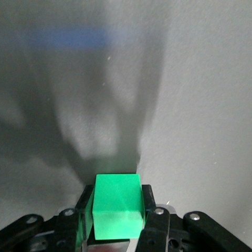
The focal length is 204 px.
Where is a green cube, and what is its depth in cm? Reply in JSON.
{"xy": [118, 205], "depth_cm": 13.6}
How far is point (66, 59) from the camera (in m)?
0.111
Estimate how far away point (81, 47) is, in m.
0.109
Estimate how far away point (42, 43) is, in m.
0.104
